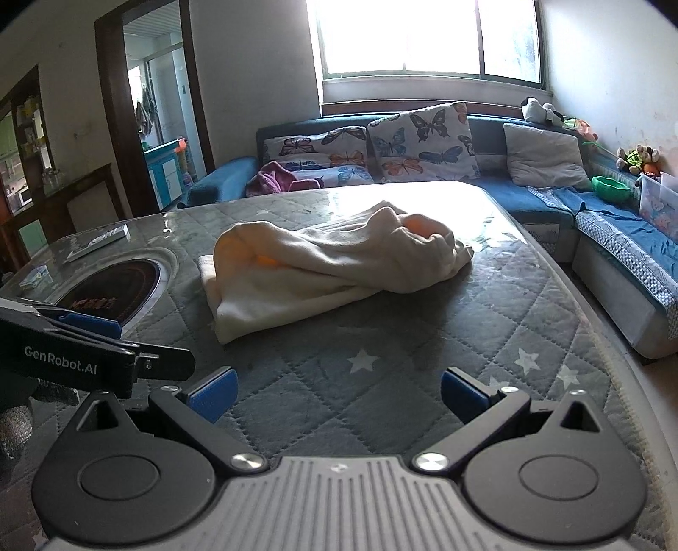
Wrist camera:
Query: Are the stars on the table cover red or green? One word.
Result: White
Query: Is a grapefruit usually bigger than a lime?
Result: Yes, a grapefruit is usually much bigger than a lime.
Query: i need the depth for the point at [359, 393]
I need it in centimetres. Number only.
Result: 21
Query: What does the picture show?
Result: A gripper faces a crumpled cream cloth on a grey quilted table cover, with a blue sofa, cushions and a bright window behind.
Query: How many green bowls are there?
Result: There is one green bowl.
